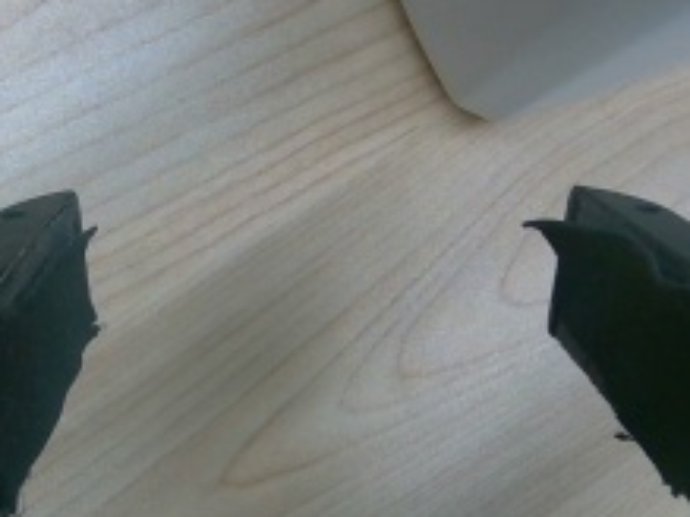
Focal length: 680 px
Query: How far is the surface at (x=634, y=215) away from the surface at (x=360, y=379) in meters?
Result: 0.080
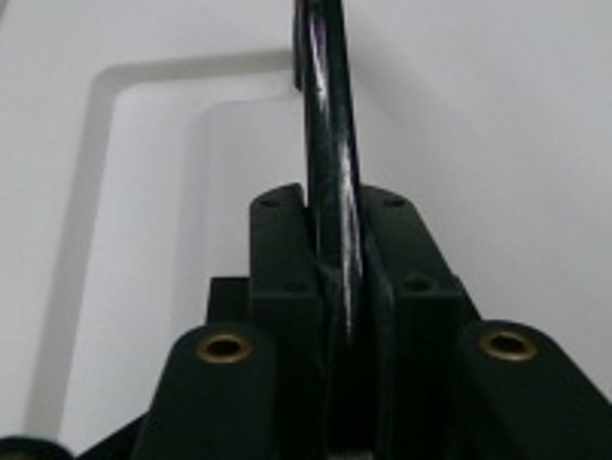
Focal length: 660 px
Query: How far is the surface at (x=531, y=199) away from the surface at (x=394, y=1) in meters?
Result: 0.072
